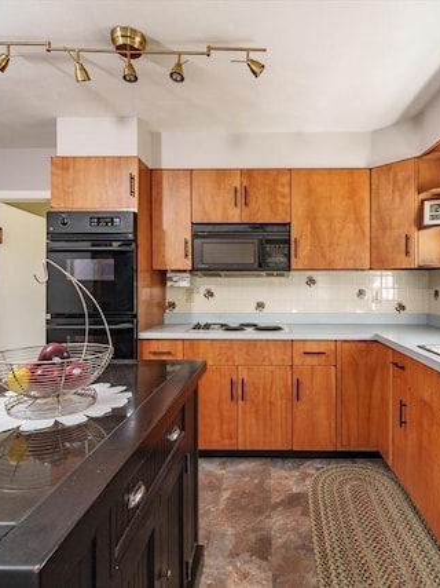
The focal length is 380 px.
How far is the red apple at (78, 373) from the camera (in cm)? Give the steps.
Opposite edges: (76, 359), (76, 389)
True span ≈ 7.5 cm
Span in pixels = 389 - 359 = 30 px
Distance = focal length · true span / span in pixels = 380 · 7.5 / 30 = 95.0 cm
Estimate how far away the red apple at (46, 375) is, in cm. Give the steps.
Opposite edges: (30, 377), (62, 377)
True span ≈ 7.6 cm
Span in pixels = 62 - 30 = 32 px
Distance = focal length · true span / span in pixels = 380 · 7.6 / 32 = 90.2 cm
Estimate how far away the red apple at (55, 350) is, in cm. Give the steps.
Opposite edges: (37, 357), (70, 354)
True span ≈ 8.3 cm
Span in pixels = √((70 - 37)² + (357 - 354)²) = 33 px
Distance = focal length · true span / span in pixels = 380 · 8.3 / 33 = 95.6 cm
